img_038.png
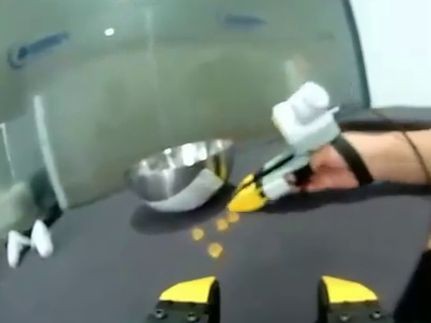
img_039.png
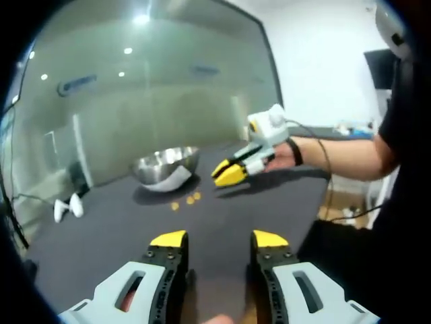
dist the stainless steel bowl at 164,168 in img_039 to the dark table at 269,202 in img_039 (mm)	221
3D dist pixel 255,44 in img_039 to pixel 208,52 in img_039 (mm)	706
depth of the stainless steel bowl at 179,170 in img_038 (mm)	295
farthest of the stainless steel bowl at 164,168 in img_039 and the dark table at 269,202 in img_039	stainless steel bowl
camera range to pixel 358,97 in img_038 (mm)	1246
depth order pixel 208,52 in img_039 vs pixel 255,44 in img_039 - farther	pixel 255,44 in img_039
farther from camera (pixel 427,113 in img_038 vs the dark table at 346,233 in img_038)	pixel 427,113 in img_038
